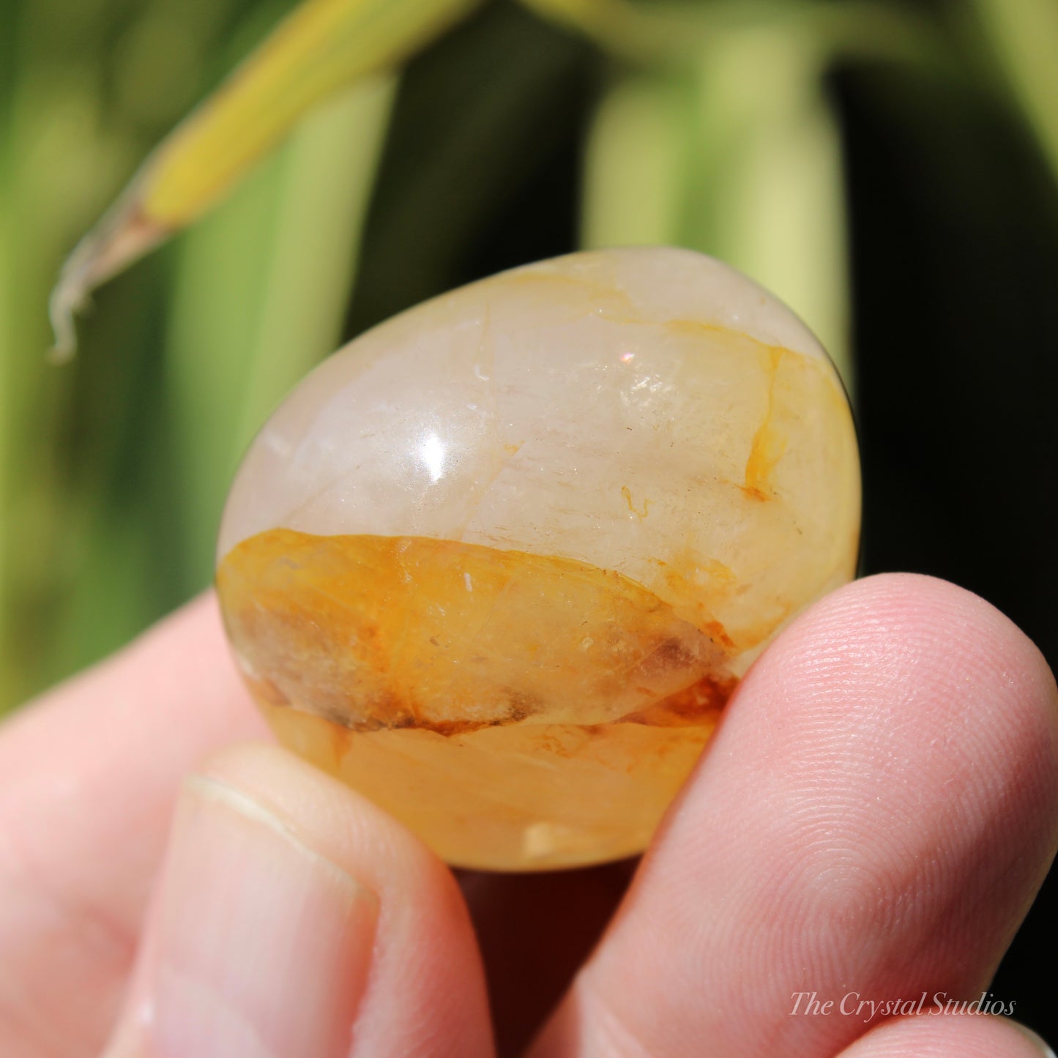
Q1. how wide the quartz crystal @ (539, 544) is (centimetres)?
A1. ~3.6 centimeters

